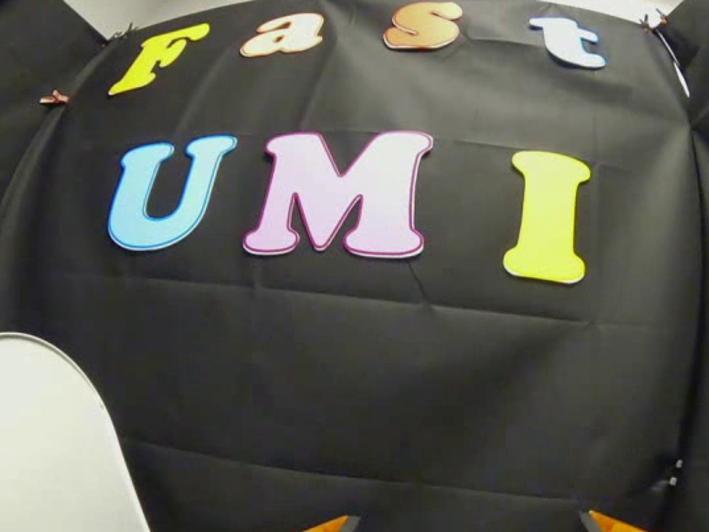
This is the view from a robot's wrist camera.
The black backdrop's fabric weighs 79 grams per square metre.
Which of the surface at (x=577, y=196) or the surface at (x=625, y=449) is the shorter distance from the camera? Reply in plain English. The surface at (x=625, y=449) is closer.
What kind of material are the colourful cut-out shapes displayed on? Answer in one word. Cloth
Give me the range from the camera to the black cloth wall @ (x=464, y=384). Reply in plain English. Roughly 67.1 cm from the viewpoint.
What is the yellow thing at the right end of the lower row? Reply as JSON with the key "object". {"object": "letter I"}
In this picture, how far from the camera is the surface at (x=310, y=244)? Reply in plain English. That's 79.8 cm.
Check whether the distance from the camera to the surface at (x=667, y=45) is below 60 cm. No.
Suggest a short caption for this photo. Colourful "Fast UMI" lettering on black fabric
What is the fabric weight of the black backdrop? 79 grams per square metre
